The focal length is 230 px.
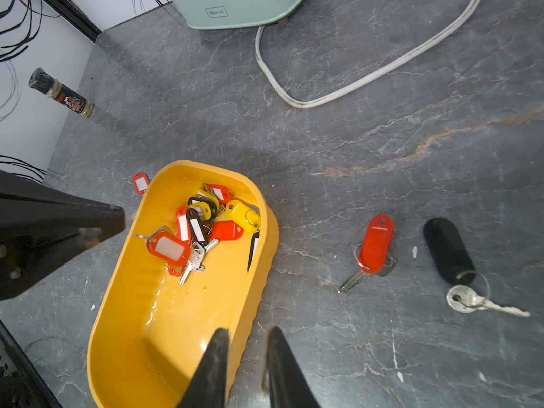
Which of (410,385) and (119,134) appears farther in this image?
(119,134)

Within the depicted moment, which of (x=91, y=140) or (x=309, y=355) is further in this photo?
(x=91, y=140)

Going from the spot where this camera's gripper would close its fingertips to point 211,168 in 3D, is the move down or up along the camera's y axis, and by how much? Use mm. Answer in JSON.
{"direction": "up", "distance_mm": 83}

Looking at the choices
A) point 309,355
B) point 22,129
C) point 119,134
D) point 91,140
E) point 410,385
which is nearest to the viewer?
point 410,385

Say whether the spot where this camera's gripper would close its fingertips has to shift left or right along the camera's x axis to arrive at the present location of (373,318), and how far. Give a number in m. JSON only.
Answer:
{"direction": "right", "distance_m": 0.093}

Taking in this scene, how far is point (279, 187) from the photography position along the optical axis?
0.862ft

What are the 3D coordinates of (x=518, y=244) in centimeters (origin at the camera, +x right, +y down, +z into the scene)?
(17.2, 2.7, 18.3)

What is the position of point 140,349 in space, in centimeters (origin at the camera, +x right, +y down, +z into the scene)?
(-16.5, 17.0, 26.9)

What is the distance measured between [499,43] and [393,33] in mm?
87

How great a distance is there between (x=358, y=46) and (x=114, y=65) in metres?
0.544

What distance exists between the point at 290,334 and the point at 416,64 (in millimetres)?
273

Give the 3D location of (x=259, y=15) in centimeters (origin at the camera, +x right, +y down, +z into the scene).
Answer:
(-1.8, -23.6, 30.5)

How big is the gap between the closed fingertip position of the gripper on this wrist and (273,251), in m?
0.133

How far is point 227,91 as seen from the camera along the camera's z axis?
0.333 metres

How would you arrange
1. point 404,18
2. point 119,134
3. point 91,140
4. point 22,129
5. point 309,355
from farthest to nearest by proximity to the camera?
point 22,129
point 91,140
point 119,134
point 404,18
point 309,355

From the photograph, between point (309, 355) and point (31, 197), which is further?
point (309, 355)

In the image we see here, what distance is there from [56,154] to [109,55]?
0.268m

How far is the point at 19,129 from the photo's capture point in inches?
19.48

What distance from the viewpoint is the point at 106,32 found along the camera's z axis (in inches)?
22.51

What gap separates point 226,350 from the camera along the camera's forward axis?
0.263ft

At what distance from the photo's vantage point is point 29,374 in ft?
1.143

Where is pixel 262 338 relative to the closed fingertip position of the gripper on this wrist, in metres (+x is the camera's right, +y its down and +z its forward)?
(-0.001, 0.075, 0.134)

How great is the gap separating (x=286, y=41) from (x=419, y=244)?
27.9 centimetres

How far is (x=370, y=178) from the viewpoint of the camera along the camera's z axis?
0.229 meters

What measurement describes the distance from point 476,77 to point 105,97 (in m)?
0.633

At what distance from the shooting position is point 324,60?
281mm

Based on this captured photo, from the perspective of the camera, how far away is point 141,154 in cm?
37.8
